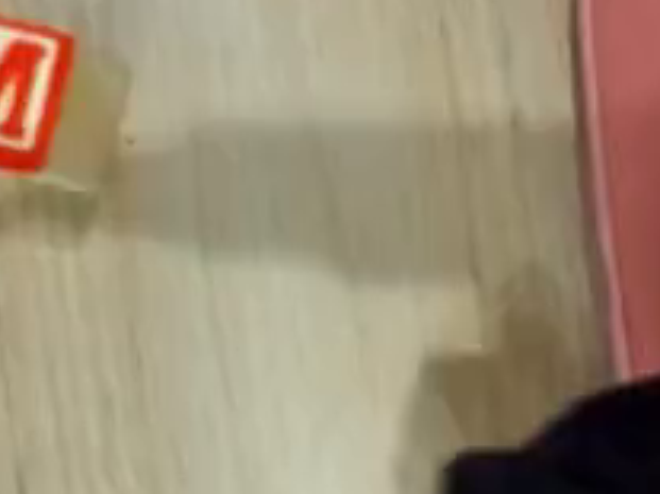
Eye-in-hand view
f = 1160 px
Give an estimate of the distance between pixel [4, 409] and pixel [381, 450]. In inches, please.

approx. 3.3 in

How far does pixel [62, 431] lie from the point of view of this shot in inches?

approx. 10.8 in

How much is the distance from pixel [183, 399] to pixel [518, 282] in inches?

approx. 3.1 in

What's the distance to pixel [301, 109] from the camera position in inches?

approx. 10.6 in

What's the distance to pixel [518, 282] from the camera position in inches?

approx. 10.1 in

What's the depth to pixel [183, 399] in inches?

approx. 10.6 in

Quick one: depth of pixel [489, 97] in inches?

approx. 10.3 in

how far away is pixel [62, 431] from pixel [301, 109]
In inches, please.

approx. 3.5 in

